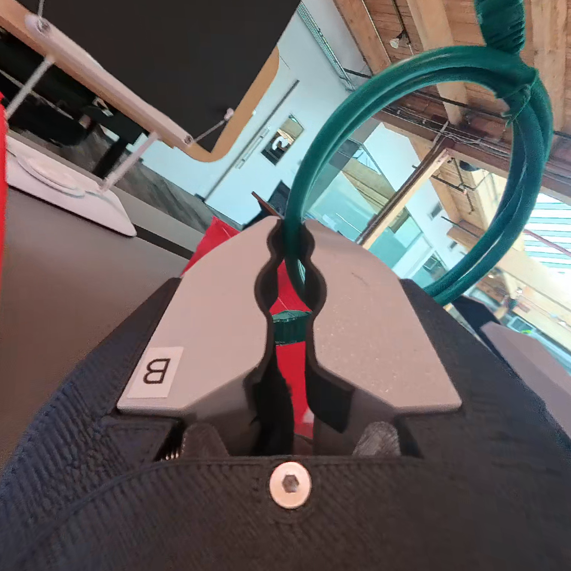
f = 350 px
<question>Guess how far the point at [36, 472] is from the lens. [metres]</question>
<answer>It's about 0.059 m away.</answer>
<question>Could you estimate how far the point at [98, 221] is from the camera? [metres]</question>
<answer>About 0.452 m from the camera.</answer>
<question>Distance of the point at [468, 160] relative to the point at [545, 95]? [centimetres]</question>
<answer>527.4 cm or so.</answer>
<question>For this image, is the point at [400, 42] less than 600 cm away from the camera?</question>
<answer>yes</answer>
